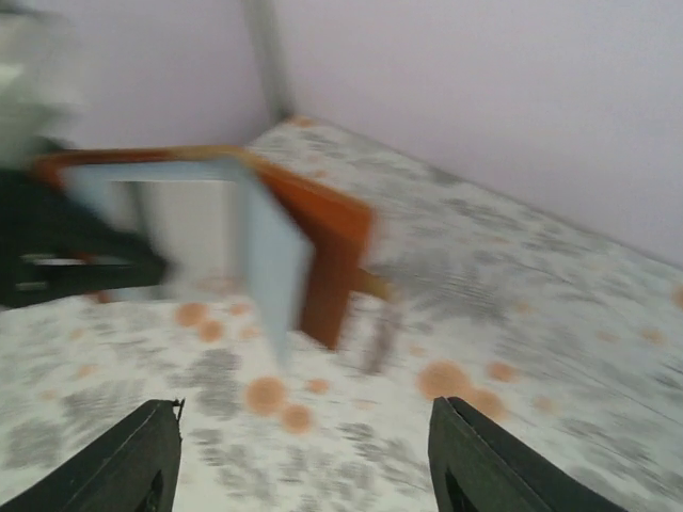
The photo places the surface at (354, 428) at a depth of 17 inches.
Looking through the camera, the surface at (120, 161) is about 7 inches away.
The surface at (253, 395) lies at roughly 18 inches from the camera.
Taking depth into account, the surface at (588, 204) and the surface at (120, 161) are 20 inches apart.
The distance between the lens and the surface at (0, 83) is 5 inches.
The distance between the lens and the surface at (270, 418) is 17 inches.
